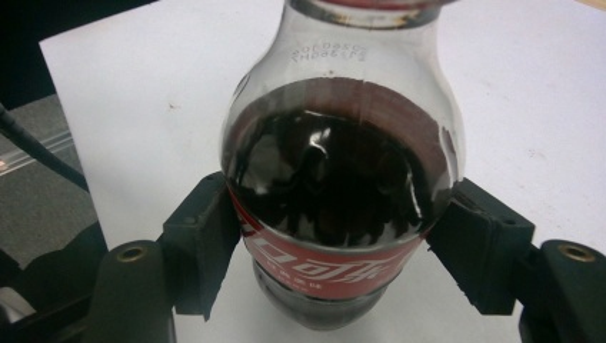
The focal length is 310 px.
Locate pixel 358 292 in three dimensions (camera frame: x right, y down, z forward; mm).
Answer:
(16, 35, 89)

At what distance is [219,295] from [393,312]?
0.10 m

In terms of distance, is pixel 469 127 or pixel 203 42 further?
pixel 203 42

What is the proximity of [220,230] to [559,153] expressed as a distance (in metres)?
0.25

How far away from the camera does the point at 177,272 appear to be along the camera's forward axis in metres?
0.07

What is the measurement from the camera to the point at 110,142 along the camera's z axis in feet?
0.84

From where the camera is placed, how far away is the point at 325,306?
0.399 ft

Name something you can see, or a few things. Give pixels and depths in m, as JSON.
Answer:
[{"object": "cola bottle", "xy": [342, 193], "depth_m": 0.068}]

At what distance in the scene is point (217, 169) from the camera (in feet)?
0.76

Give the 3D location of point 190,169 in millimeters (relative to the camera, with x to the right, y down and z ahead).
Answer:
(-84, -1, 235)

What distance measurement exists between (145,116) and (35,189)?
100.3 centimetres

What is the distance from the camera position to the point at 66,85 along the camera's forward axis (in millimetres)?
304

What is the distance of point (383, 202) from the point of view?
6.8cm

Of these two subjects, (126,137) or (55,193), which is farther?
(55,193)

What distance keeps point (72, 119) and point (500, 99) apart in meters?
0.37

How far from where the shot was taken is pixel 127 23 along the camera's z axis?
0.36 m

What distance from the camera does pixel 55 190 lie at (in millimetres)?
964

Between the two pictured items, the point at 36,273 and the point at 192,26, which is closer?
the point at 36,273
